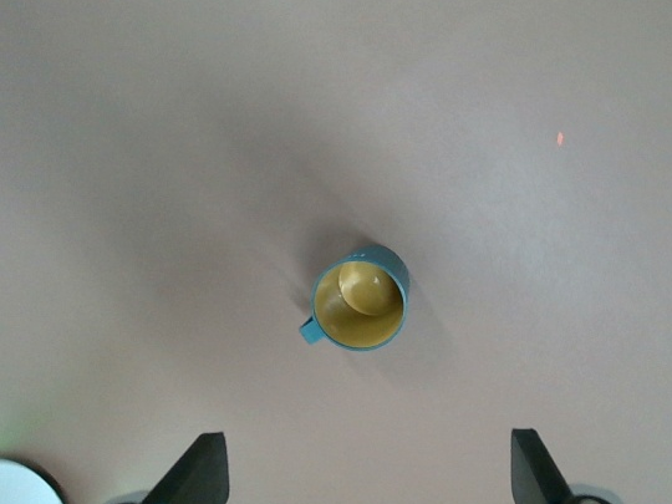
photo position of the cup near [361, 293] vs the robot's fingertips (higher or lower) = Higher.
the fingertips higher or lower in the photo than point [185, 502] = Higher.
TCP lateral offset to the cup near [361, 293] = 2.6cm to the left.
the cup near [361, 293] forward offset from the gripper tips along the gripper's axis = 32.4cm.
